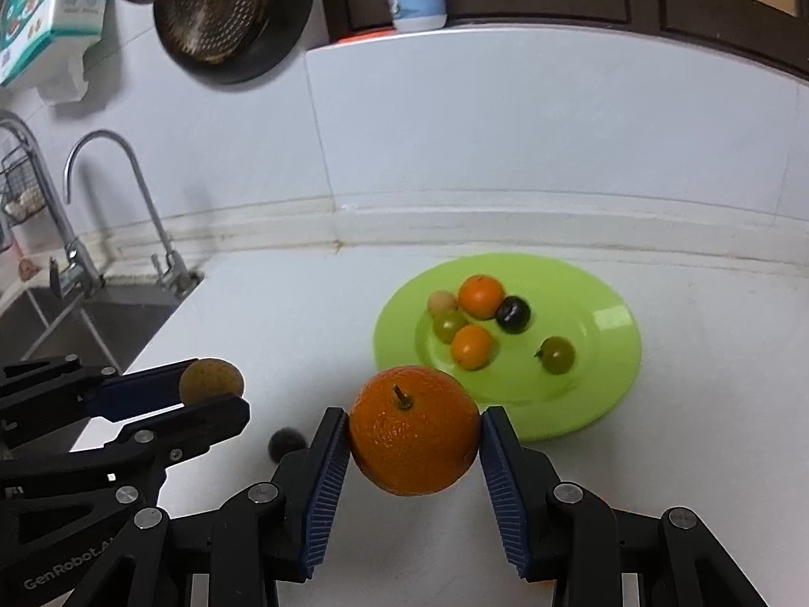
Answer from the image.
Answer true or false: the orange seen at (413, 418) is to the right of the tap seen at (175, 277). true
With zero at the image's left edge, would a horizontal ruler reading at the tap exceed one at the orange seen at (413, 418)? no
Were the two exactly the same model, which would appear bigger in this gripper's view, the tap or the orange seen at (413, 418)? the orange
